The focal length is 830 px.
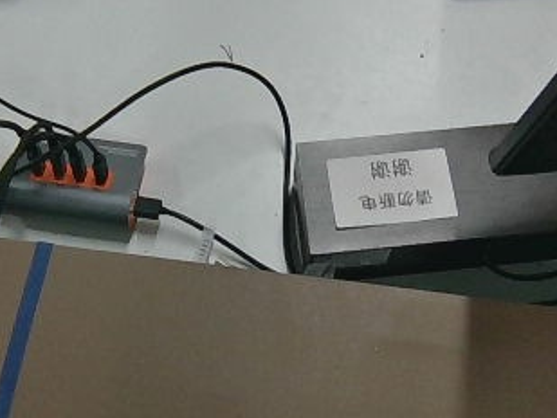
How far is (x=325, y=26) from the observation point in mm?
665

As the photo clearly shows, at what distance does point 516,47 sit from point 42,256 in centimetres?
39.8

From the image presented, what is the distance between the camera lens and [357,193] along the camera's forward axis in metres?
0.54

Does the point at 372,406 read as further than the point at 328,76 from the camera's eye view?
No

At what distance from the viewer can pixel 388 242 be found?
1.730 feet

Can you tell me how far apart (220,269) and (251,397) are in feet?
0.25

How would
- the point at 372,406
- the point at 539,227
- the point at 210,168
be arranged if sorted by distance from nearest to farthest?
the point at 372,406 → the point at 539,227 → the point at 210,168

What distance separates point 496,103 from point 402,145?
126mm

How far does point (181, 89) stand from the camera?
645mm

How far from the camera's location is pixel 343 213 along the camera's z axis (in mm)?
534

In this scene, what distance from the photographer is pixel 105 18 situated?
0.67m

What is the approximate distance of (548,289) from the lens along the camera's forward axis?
586mm

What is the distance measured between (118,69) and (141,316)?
24.9 cm

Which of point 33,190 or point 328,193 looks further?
point 33,190

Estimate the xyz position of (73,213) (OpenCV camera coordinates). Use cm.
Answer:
(-14.2, 0.3, 57.4)

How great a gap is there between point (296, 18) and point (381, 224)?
21.6 centimetres

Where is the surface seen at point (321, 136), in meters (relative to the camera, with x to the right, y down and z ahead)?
(0.032, -0.055, 0.628)

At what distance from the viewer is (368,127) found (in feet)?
2.07

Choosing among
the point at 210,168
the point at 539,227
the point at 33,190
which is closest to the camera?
the point at 539,227

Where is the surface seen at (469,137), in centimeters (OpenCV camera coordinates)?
(12.7, -4.7, 55.7)

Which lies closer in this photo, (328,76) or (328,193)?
(328,193)

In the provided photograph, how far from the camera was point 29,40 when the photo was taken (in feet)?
2.16

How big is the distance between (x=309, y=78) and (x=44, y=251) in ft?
0.85
